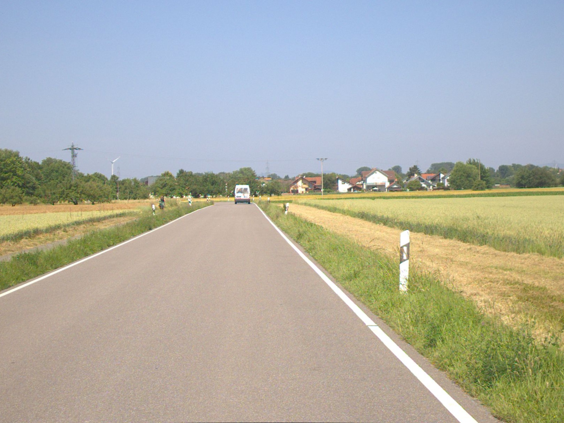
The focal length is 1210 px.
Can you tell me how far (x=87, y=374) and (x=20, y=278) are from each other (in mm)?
12182

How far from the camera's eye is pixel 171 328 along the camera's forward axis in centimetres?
1372

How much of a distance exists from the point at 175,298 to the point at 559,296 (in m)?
8.36

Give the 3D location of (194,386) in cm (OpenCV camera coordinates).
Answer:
(-70, 139, 963)

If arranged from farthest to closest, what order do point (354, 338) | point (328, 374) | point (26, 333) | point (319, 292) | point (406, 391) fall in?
1. point (319, 292)
2. point (26, 333)
3. point (354, 338)
4. point (328, 374)
5. point (406, 391)

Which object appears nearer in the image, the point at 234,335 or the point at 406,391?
the point at 406,391

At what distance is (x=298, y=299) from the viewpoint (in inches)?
689

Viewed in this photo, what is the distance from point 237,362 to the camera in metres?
10.9

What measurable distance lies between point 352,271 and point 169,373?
1168cm

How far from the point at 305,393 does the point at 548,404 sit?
6.65ft

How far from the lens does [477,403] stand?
8904 millimetres

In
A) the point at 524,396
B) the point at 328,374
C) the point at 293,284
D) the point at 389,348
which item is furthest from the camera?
the point at 293,284

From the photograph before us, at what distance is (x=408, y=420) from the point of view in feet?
26.9

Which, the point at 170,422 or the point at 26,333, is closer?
the point at 170,422

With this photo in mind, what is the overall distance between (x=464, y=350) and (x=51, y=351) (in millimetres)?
4129

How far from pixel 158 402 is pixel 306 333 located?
4.71 metres

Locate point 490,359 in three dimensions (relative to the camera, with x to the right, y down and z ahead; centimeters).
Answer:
(163, 115, 946)

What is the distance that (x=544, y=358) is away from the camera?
928 centimetres

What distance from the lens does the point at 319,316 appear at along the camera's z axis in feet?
49.5

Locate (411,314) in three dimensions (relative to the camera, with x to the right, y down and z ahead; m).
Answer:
(1.43, 1.13, 13.36)

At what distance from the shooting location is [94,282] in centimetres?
2189

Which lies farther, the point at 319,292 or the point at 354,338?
the point at 319,292

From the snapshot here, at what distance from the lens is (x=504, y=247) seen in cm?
4058
